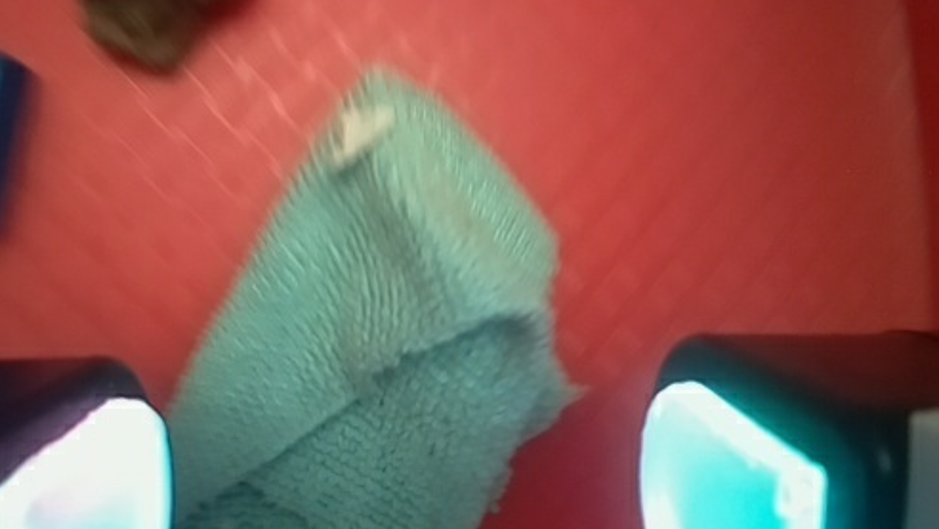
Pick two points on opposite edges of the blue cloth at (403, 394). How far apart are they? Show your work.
Actual span: about 5.4 cm
Opposite edges: (231, 296), (512, 456)
Span in the image = sqrt((512 - 231)^2 + (456 - 296)^2) = 323 px
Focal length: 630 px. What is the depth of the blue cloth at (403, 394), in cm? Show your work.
Distance from the camera = focal length * actual span / span in the image = 630 * 5.4 / 323 = 10.5 cm
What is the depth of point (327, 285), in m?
0.10
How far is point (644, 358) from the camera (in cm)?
11.6
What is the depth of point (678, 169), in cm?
12.0
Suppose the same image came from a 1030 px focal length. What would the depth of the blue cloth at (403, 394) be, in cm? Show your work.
Distance from the camera = focal length * actual span / span in the image = 1030 * 5.4 / 323 = 17.2 cm
